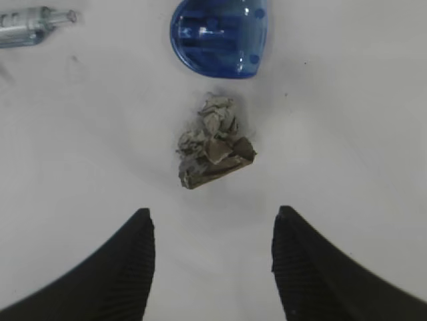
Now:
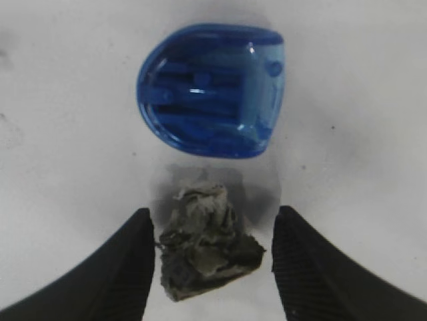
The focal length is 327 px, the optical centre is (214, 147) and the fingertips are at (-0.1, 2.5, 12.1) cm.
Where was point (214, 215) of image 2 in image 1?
[224, 121]
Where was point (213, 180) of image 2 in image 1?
[224, 96]
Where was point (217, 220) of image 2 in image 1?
[226, 125]
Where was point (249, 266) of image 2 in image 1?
[246, 159]
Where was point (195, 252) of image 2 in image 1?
[210, 144]
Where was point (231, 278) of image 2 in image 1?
[232, 168]
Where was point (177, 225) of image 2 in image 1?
[194, 134]
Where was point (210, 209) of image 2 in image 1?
[222, 116]
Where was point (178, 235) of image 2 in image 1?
[194, 142]
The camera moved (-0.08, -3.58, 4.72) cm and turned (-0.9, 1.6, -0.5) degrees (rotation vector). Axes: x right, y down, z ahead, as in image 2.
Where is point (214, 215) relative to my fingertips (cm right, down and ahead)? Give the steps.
In image 1: (224, 121)
Lens distortion: small
With the camera's turn undone = (224, 121) rotated by (0.9, -1.6, 0.5) degrees = (215, 116)
Shift in y = 116 - 215 = -99 px
Pixels from centre = 116 - 147 = -31 px
Depth = (focal length * move down - pixels from centre * move ahead) / shift = (327 * (-3.58) - (-31) * 4.72) / (-99) = (-1170.66 - (-146.32)) / (-99) = -1024.34 / (-99) = 10.3 cm
Right of the camera = (x - centre x) * depth / focal length = (214 - 214) * 10.3 / 327 = 0.0 cm
Down from the camera = (y - centre y) * depth / focal length = (215 - 147) * 10.3 / 327 = 2.1 cm
From the fingertips = (right, down, depth) - fingertips = (0.0, 2.1, 10.3) - (-0.1, 2.5, 12.1) = (0.1, -0.4, -1.8) cm
Is that point where the fingertips would close? maybe
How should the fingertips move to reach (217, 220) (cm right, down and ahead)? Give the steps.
In image 1: (226, 125)
Lens distortion: small
With the camera's turn undone = (226, 125) rotated by (0.9, -1.6, 0.5) degrees = (217, 120)
Shift in y = 120 - 220 = -100 px
Pixels from centre = 120 - 147 = -27 px
Depth = (focal length * move down - pixels from centre * move ahead) / shift = (327 * (-3.58) - (-27) * 4.72) / (-100) = (-1170.66 - (-127.44)) / (-100) = -1043.22 / (-100) = 10.4 cm
Right of the camera = (x - centre x) * depth / focal length = (217 - 214) * 10.4 / 327 = 0.1 cm
Down from the camera = (y - centre y) * depth / focal length = (220 - 147) * 10.4 / 327 = 2.3 cm
From the fingertips = (right, down, depth) - fingertips = (0.1, 2.3, 10.4) - (-0.1, 2.5, 12.1) = (0.2, -0.2, -1.7) cm
Is that point where the fingertips would close? yes
